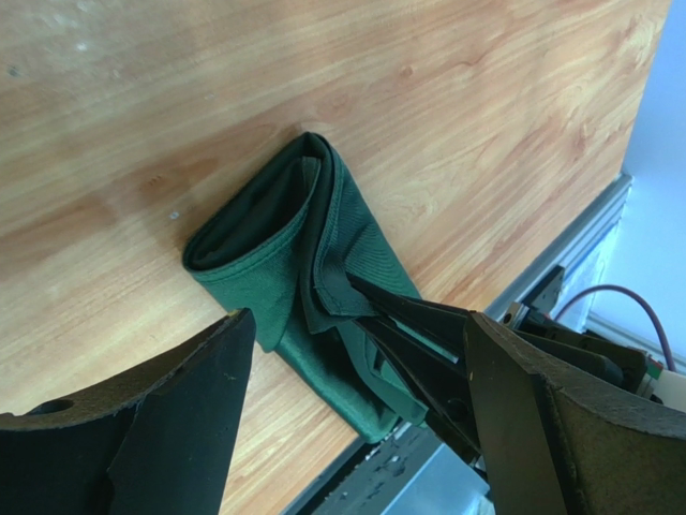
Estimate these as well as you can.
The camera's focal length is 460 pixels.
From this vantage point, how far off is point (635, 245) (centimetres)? Estimated at 68.1 centimetres.
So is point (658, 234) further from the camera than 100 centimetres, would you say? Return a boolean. False
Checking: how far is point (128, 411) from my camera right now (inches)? 2.8 inches or so.
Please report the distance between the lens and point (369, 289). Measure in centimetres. About 20.9 centimetres from the camera.
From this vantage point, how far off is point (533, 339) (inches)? Around 7.1 inches.
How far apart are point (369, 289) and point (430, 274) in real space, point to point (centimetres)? 13.9 centimetres or so.
